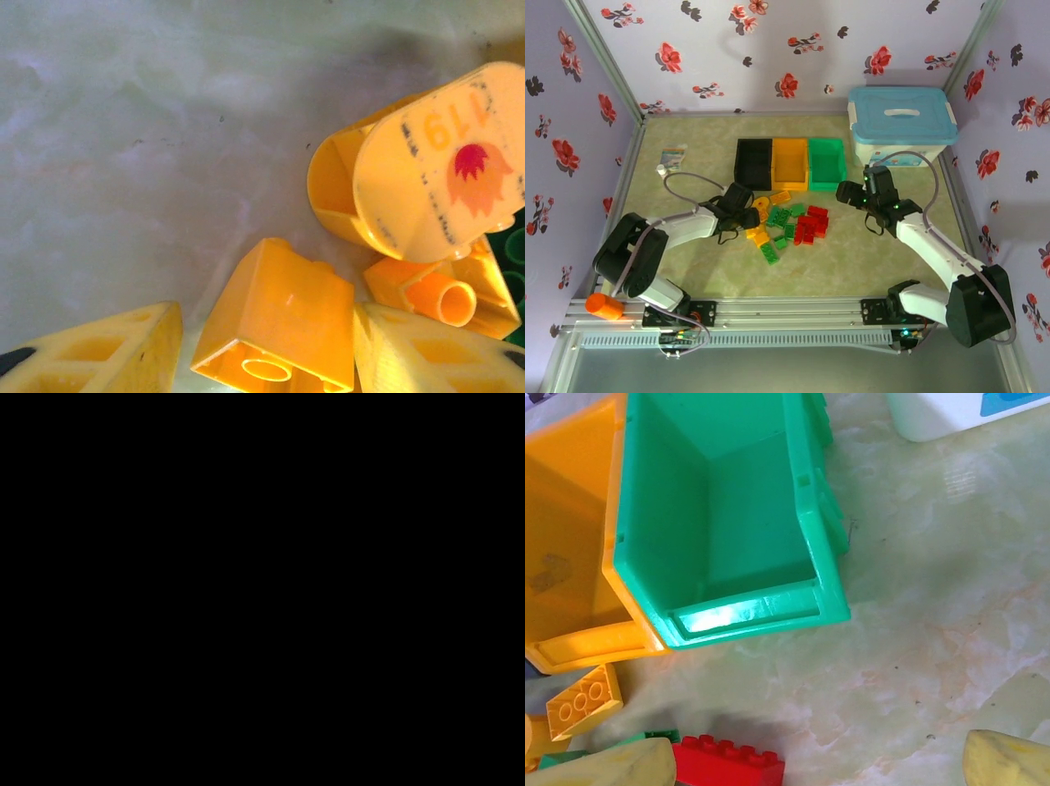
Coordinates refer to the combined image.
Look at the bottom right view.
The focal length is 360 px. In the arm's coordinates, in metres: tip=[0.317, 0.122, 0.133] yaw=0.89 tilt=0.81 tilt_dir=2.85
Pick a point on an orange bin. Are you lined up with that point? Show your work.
Orange bin: pixel (562, 530)
Spot straight below the gripper: (897, 735)
Offset right in the picture ≈ -0.252 m
Offset up in the picture ≈ 0.164 m
Picture right, in the arm's axes = (cos(yaw), sin(yaw)) = (cos(0.89), sin(0.89)) = (0.629, 0.777)
Picture up, in the arm's axes = (-sin(yaw), cos(yaw)) = (-0.777, 0.629)
Move = offset right * picture right + offset up * picture up = -0.252 * (0.629, 0.777) + 0.164 * (-0.777, 0.629) = (-0.286, -0.093) m
Goal = tip + move = (0.317, 0.122) + (-0.286, -0.093) = (0.031, 0.029) m
Distance to move = sqrt((-0.286)^2 + (-0.093)^2) = 0.301 m
Lined up (within 0.02 m)? 0.301 >= 0.02, so no
